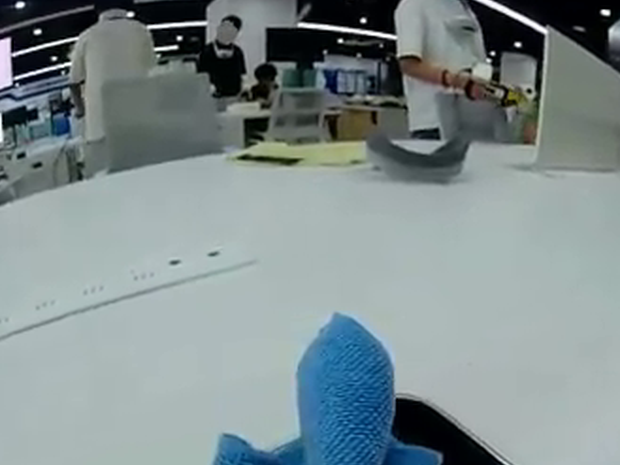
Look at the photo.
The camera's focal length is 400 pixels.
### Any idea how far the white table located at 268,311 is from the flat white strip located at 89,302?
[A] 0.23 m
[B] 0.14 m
B

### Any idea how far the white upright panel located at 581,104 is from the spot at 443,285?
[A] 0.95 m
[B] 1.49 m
A

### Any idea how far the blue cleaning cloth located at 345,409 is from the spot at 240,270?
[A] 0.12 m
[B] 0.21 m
B

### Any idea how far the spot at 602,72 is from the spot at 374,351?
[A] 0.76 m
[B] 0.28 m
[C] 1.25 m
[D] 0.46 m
C

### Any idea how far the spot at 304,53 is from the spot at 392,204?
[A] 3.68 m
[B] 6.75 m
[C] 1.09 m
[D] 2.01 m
A

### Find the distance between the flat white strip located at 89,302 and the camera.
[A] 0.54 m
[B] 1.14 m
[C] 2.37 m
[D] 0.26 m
D

